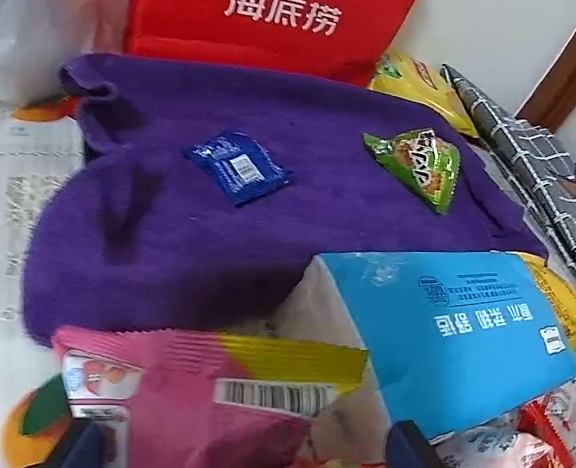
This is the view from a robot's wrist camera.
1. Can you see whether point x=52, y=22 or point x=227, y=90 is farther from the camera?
Point x=227, y=90
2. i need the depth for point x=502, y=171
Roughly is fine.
~48 cm
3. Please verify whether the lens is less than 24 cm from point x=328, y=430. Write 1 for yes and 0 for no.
1
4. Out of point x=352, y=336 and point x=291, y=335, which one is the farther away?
Point x=291, y=335
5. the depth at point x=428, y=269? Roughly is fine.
~18 cm
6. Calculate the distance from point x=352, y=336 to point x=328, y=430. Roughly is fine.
~4 cm
